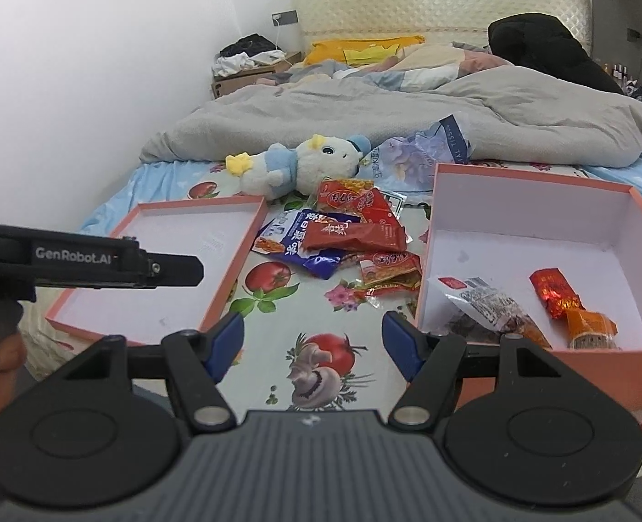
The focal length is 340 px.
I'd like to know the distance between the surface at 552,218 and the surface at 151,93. The segment joining the surface at 552,218 and the surface at 151,93 has a length of 168.0 cm.
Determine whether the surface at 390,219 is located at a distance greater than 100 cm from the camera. no
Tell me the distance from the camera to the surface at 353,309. The surface at 353,309 appears at a camera distance of 44.0 cm.
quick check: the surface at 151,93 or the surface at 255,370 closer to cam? Of the surface at 151,93 and the surface at 255,370, the lower depth value goes to the surface at 255,370.
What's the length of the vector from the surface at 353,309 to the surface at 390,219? A string stretched from the surface at 353,309 to the surface at 390,219 would measure 17.0 cm.
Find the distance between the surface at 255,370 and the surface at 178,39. Between the surface at 255,370 and the surface at 178,39, the distance is 182.2 cm.
